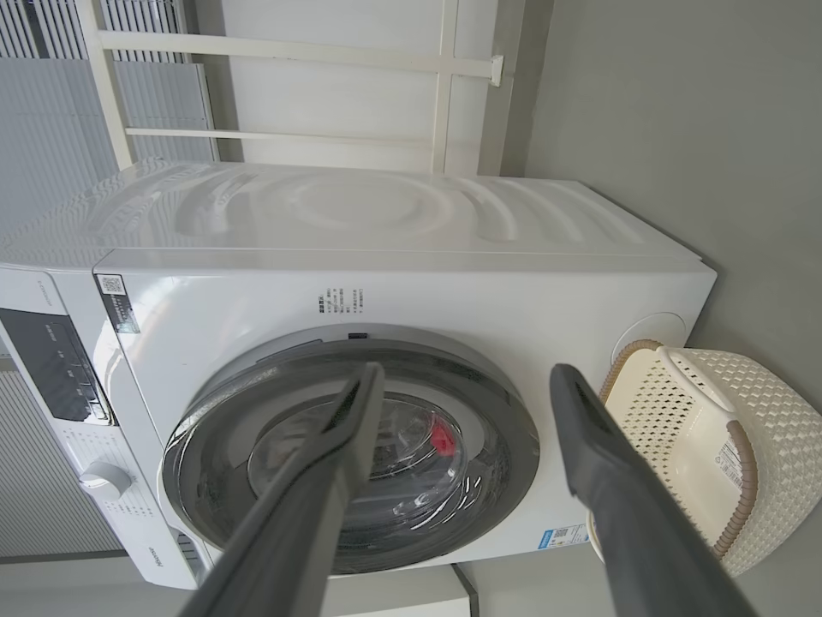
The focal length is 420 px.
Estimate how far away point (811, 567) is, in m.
0.446
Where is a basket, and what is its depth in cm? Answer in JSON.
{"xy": [752, 455], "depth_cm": 36.1}
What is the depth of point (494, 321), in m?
0.514
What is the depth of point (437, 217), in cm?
62.5
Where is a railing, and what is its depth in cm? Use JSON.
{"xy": [443, 65], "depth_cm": 117.1}
